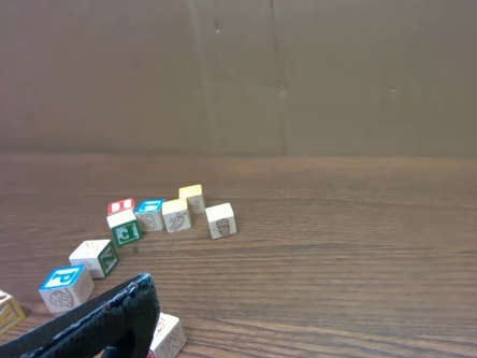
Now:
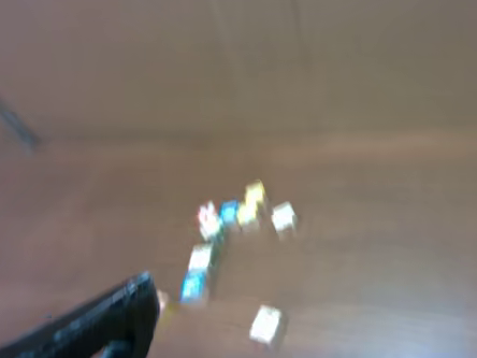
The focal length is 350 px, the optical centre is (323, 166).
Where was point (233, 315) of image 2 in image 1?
hidden
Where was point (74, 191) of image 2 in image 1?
out of view
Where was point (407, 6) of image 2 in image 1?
[386, 4]
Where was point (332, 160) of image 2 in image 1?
[293, 173]
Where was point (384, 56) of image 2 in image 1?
[360, 59]
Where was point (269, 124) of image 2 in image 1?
[228, 135]
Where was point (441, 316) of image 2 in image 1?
[420, 332]
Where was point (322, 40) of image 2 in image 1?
[297, 36]
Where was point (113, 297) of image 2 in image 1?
on the gripper
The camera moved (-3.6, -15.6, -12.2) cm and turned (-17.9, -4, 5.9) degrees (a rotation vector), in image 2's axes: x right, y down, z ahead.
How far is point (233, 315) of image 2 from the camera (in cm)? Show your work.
Same point in image 1: hidden, so can't triangulate
Depth by eye ≈ 49.1 cm
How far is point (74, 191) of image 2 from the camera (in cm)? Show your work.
Same point in image 1: out of view, so can't triangulate
Depth by eye ≈ 77.0 cm
